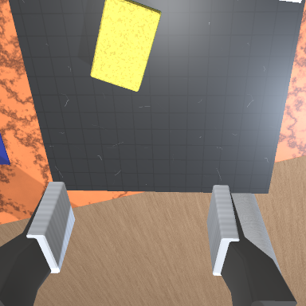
- Say whether the sponge at pixel (124, 42) is located less than 75 cm from the camera that shot this.
- yep
- Say whether the point at (62, 131) is located less than 86 cm from the camera that shot this.
- yep
- Say whether the point at (186, 218) is located less than 100 cm from the camera that shot this.
- nope
- Say whether the point at (277, 228) is located less than 400 cm from the camera that shot this.
- yep
- Say whether the point at (87, 5) is located less than 62 cm from the camera that shot this.
- yep
- Say whether the point at (195, 291) is located less than 100 cm from the camera that shot this.
- nope
- If I'm looking through this camera, how far away is the point at (87, 64)?
- 40.0 cm
- dist the point at (277, 228) to the point at (195, 291)?
- 72.7 cm
